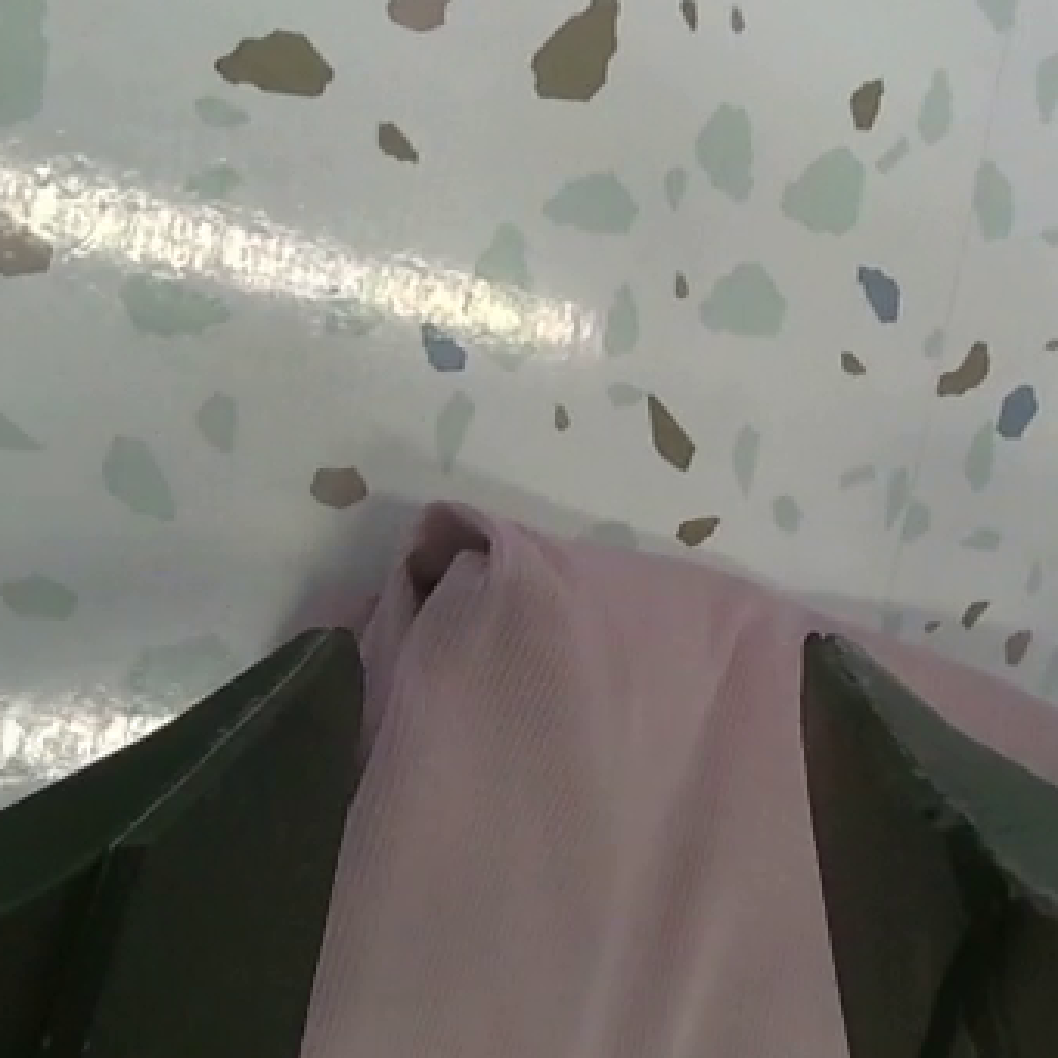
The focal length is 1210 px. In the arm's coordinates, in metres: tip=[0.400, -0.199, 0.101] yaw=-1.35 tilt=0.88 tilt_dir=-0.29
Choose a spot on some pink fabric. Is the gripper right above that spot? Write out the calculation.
Pink fabric: pixel (578, 988)
Where the gripper would land: (352, 547)
Error right in the picture ≈ 0.040 m
Error up in the picture ≈ -0.090 m
Picture right, in the arm's axes = (cos(yaw), sin(yaw)) = (cos(-1.35), sin(-1.35)) = (0.219, -0.976)
Picture up, in the arm's axes = (-sin(yaw), cos(yaw)) = (0.976, 0.219)
Move = error right × picture right + error up × picture up = 0.040 × (0.219, -0.976) + (-0.090) × (0.976, 0.219) = (-0.079, -0.059) m
New position = tip + move = (0.400, -0.199) + (-0.079, -0.059) = (0.321, -0.258) m
Distance to move = √((-0.079)² + (-0.059)²) = 0.099 m
Lined up (within 0.02 m)? 0.099 ≥ 0.02, so no
